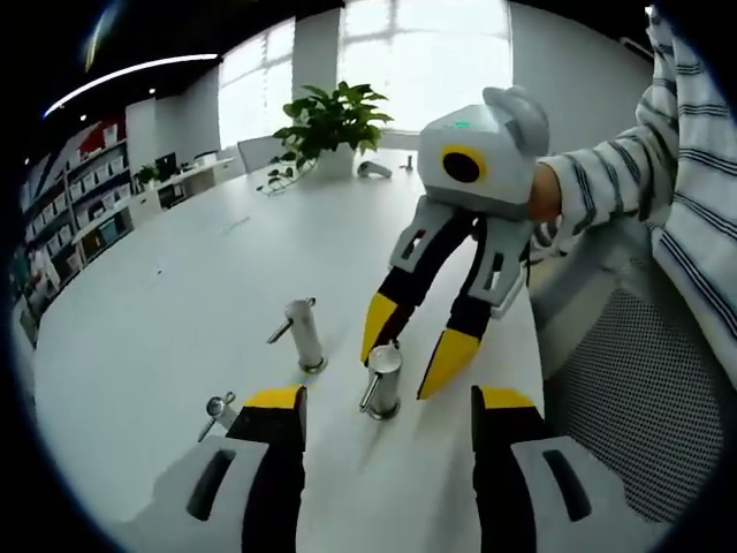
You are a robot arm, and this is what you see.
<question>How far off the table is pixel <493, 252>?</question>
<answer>4.4 in</answer>
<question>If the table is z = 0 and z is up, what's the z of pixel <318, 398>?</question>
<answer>0.0 in</answer>
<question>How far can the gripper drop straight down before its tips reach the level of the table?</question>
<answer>2.6 in</answer>
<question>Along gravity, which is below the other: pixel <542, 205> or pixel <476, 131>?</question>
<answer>pixel <542, 205></answer>
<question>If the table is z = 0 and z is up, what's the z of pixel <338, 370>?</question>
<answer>0.0 in</answer>
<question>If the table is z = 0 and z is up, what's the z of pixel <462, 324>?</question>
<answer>3.1 in</answer>
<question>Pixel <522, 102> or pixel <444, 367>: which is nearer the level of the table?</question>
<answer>pixel <444, 367></answer>
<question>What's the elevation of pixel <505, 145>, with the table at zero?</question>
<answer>7.1 in</answer>
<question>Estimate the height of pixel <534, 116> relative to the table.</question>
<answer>8.0 in</answer>
